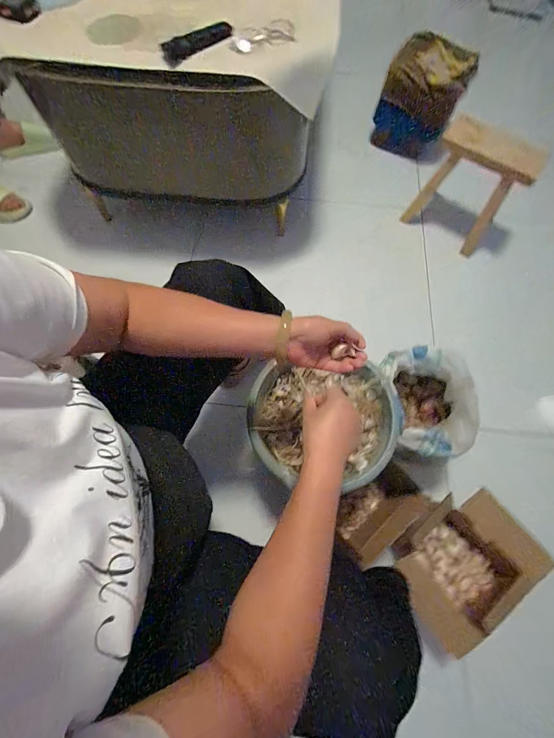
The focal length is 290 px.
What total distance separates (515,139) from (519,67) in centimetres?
134.9

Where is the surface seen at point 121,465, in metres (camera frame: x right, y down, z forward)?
(-0.128, 0.079, 0.238)

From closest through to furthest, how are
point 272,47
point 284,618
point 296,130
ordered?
point 284,618, point 272,47, point 296,130

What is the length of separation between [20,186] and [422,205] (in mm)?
1374

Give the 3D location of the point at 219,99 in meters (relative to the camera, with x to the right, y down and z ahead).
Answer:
(-0.120, -0.567, 0.609)

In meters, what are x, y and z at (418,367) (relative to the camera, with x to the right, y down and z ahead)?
(0.306, -0.004, 0.630)

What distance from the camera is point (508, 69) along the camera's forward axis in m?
1.493

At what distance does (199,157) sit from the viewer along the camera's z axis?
76.2cm

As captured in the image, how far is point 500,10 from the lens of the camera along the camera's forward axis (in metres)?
1.317

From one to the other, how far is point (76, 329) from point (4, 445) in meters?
0.113

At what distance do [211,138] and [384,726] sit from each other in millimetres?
1025

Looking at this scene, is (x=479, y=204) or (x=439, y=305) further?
(x=439, y=305)

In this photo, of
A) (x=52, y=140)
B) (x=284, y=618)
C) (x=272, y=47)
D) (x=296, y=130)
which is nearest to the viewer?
(x=284, y=618)

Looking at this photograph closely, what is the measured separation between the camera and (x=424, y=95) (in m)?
0.915

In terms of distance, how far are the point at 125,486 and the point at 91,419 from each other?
0.203ft

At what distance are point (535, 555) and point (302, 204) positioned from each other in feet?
3.867

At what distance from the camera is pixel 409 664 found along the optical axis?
1.010 ft

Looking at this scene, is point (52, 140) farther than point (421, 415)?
Yes

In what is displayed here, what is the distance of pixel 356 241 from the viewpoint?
109.5 cm

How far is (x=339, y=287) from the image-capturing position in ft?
4.007

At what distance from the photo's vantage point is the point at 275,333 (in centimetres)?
36.4

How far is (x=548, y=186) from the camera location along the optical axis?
78.7cm

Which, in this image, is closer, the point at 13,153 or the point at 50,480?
the point at 50,480
